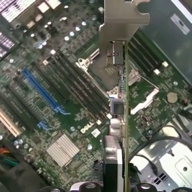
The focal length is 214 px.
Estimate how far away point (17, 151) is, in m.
0.371
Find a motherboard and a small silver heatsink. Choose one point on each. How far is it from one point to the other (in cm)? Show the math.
Motherboard: pixel (57, 98), depth ~ 38.3 cm
Small silver heatsink: pixel (63, 148), depth ~ 37.6 cm
Difference across the image ~ 9.0 cm
Depth difference = 38.3 - 37.6 = 0.7 cm
Distance = sqrt(difference across the image**2 + depth difference**2) = sqrt(9.0**2 + 0.7**2) = 9.0 cm
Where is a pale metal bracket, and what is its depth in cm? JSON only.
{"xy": [124, 13], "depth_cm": 11.9}
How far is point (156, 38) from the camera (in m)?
0.366
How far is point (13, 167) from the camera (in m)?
0.316
